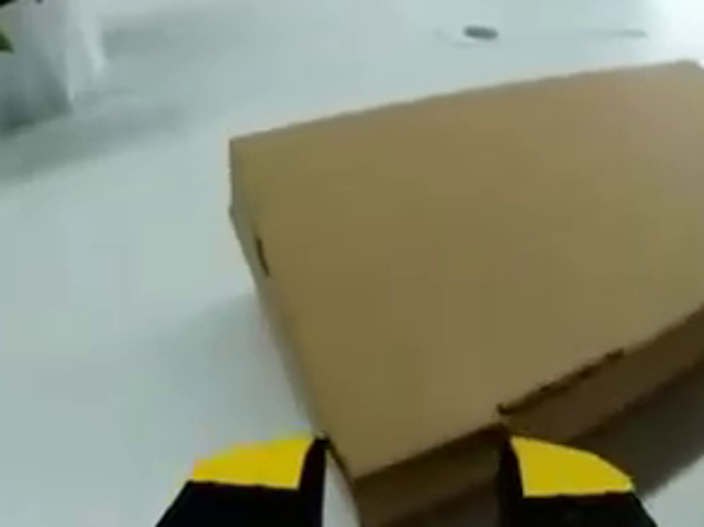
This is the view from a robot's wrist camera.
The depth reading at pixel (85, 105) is 44.3 cm.
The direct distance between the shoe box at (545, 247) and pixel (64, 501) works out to 23.2 cm.
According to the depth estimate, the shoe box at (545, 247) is 15.6 cm from the camera.
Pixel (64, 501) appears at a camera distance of 19.1 cm.
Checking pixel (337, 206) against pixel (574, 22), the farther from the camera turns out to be pixel (574, 22).
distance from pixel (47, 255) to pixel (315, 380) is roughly 26.2 cm
